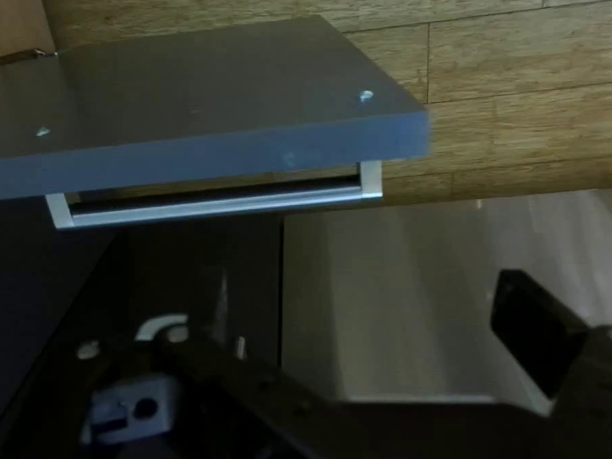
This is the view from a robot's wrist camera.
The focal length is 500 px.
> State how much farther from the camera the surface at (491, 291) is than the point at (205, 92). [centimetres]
35.8cm
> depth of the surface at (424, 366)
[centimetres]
53.2cm
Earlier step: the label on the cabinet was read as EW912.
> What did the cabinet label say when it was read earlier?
The cabinet label was read as EW912.
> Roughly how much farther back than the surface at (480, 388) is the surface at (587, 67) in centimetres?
40.5cm
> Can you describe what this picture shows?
It is a dim close view of a grey cabinet door or drawer front with a metal bar handle, next to wood-look planks and a smooth grey surface, with dark gripper parts at the bottom.
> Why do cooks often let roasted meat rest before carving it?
Resting helps the meat keep more of its juices when it is cut.
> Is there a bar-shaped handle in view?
Yes, there is one.
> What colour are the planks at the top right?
The planks are a yellowish brown.
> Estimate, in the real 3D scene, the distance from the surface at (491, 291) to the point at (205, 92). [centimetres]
49.0cm
